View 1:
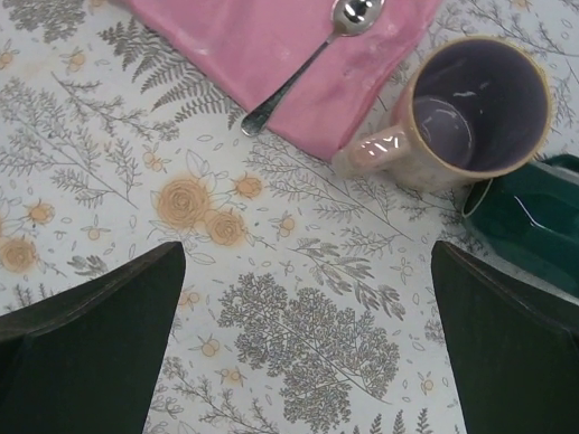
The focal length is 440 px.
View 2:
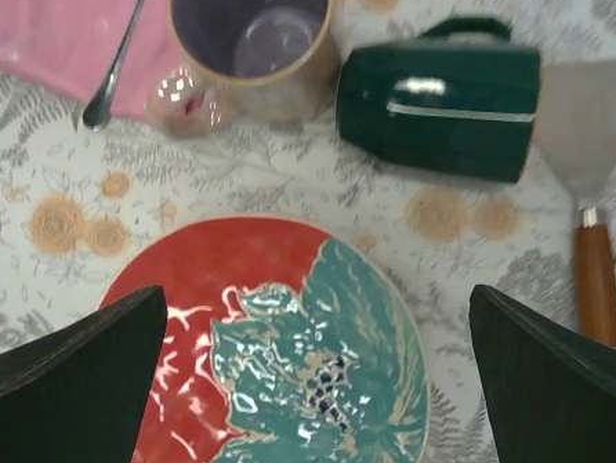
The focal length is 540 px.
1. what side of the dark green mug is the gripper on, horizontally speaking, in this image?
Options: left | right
left
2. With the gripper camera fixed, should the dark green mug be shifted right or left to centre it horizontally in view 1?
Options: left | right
left
